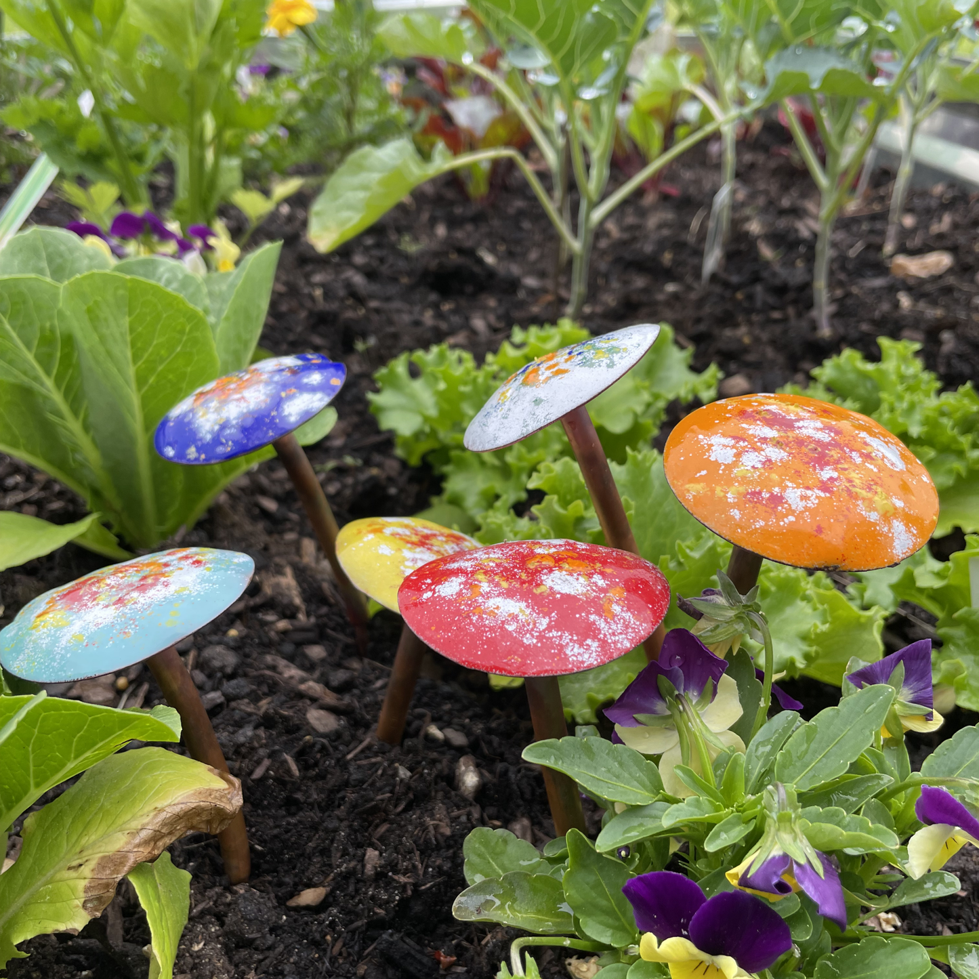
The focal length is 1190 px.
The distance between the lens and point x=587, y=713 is 432 millimeters.
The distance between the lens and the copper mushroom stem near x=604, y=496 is 377 millimeters.
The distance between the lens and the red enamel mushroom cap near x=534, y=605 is 310 millimeters.
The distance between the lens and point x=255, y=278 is 503 millimeters.
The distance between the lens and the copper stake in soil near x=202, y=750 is 373 millimeters.
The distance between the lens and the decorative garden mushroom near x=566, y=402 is 325 millimeters.
